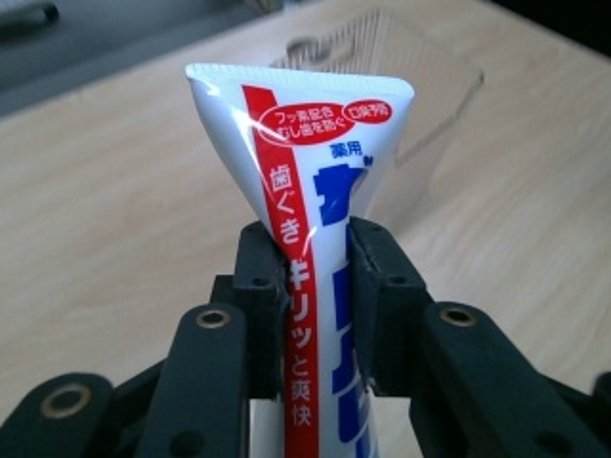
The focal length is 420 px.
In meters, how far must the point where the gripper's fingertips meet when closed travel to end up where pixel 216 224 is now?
0.218

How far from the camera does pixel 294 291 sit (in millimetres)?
91

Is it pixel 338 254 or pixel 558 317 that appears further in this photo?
pixel 558 317

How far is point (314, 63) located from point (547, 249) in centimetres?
22.1

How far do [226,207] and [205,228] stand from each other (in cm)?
2.6

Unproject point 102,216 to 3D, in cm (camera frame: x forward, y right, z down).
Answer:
(31.8, -16.3, -1.0)

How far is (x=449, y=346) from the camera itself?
0.065 meters

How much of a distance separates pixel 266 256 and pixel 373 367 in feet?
0.101

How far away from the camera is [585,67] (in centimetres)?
46.4

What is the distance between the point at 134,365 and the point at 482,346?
0.795 ft

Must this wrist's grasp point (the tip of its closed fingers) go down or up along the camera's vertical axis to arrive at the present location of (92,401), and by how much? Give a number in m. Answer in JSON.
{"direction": "down", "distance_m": 0.016}

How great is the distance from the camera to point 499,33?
497mm

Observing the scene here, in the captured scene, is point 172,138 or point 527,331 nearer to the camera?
point 527,331

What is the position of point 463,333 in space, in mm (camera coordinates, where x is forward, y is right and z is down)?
(69, 25, 17)

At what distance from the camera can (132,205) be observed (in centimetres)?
32.6

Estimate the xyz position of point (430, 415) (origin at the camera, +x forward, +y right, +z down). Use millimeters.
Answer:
(72, 21, 32)

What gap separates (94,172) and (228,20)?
1.513 metres

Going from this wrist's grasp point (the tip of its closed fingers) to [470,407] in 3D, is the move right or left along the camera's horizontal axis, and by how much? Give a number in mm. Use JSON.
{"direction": "right", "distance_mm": 22}

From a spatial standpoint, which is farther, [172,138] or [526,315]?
[172,138]

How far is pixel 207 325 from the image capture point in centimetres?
6.8

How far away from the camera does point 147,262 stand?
0.975 feet

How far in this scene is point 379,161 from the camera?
4.11 inches

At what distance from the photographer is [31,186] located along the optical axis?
0.332 metres

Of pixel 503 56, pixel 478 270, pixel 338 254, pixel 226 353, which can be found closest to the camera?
pixel 226 353

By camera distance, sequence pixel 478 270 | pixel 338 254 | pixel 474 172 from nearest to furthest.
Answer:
pixel 338 254 < pixel 478 270 < pixel 474 172

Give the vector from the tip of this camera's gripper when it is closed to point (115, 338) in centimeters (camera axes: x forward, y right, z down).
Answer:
(14.9, -12.5, 6.5)

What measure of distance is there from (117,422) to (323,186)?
6.3 cm
